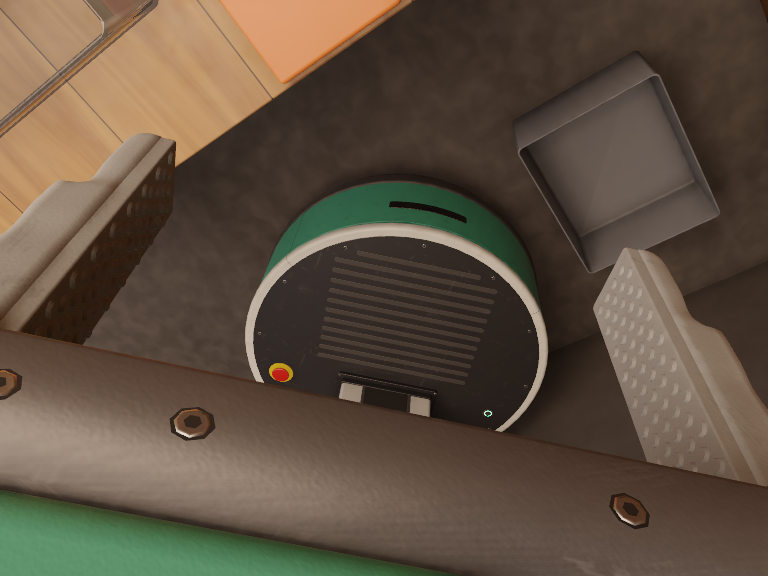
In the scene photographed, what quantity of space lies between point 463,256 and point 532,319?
0.181 m

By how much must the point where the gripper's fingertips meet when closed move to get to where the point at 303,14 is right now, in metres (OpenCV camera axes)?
(-0.061, -0.180, 0.302)

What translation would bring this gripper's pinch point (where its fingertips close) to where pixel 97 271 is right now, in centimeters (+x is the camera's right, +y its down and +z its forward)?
(-5.5, 1.2, -4.6)

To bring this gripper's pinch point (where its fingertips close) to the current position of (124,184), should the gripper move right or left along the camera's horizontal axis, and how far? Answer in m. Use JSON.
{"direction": "left", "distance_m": 0.056}

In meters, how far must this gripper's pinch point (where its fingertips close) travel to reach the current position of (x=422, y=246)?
0.941

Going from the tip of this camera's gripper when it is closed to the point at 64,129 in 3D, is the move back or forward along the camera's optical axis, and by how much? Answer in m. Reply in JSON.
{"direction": "forward", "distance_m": 0.377}

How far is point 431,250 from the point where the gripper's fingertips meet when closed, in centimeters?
94.5

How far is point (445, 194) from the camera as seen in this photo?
121.7 cm

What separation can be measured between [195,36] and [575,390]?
1.151 metres

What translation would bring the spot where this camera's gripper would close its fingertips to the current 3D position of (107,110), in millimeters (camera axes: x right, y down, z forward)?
(-226, -128, 364)

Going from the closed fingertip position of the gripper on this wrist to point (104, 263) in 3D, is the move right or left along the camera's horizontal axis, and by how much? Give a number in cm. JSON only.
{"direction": "left", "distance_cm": 5.6}

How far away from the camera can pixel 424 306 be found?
3.842ft

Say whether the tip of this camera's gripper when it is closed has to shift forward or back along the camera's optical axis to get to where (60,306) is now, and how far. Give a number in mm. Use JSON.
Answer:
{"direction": "back", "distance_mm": 58}

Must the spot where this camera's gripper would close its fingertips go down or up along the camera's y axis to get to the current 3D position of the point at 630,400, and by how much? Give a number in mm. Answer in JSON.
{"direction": "down", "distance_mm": 39}

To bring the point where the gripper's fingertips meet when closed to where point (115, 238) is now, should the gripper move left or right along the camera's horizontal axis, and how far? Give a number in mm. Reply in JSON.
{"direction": "left", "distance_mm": 55}

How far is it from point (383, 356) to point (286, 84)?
2.611 feet

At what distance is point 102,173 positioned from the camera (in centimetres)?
13.4

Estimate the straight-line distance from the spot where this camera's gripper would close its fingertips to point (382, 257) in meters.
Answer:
0.955

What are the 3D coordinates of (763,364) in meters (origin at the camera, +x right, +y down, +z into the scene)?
(0.689, 0.139, 1.190)

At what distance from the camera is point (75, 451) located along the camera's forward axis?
65 millimetres
